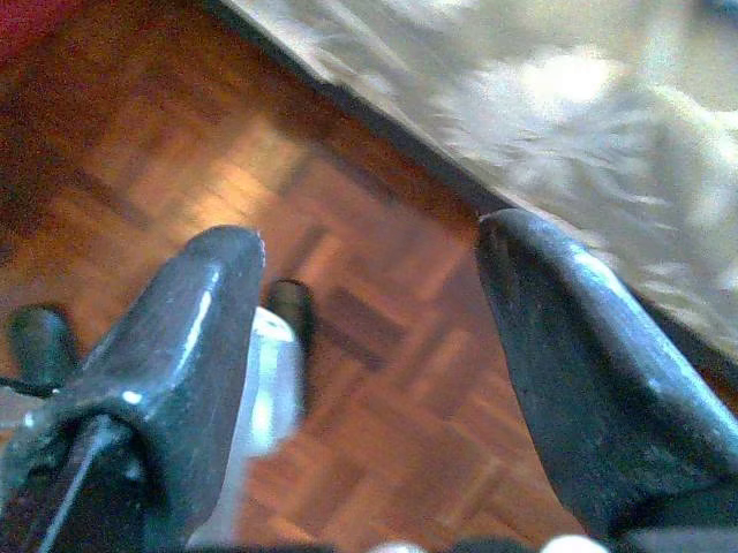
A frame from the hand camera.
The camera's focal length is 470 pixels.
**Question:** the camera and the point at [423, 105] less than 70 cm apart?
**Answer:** Yep

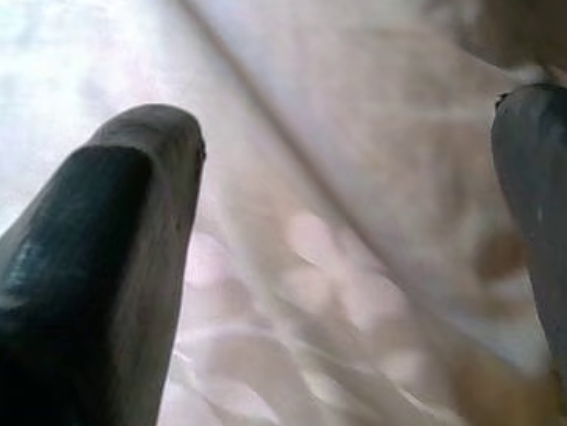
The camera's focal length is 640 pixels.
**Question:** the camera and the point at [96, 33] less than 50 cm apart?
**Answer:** Yep

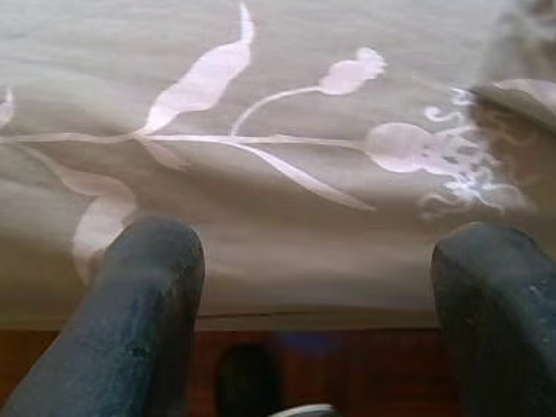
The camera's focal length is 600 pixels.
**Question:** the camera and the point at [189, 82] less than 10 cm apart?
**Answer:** Nope

